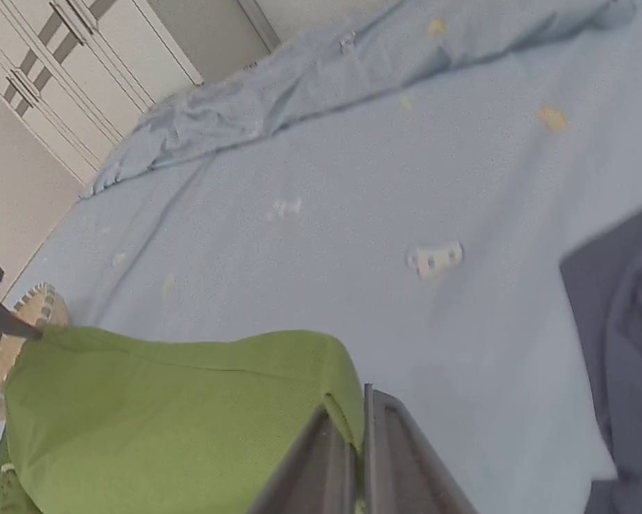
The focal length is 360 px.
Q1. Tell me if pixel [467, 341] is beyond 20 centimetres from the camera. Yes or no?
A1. yes

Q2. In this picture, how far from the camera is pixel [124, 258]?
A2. 62.9 centimetres

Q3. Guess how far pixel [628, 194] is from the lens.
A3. 22.3 centimetres

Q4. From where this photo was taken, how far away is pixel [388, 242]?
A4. 33.2 centimetres

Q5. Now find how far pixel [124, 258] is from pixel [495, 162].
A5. 63.0 centimetres

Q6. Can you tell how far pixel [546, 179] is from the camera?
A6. 27.6 centimetres

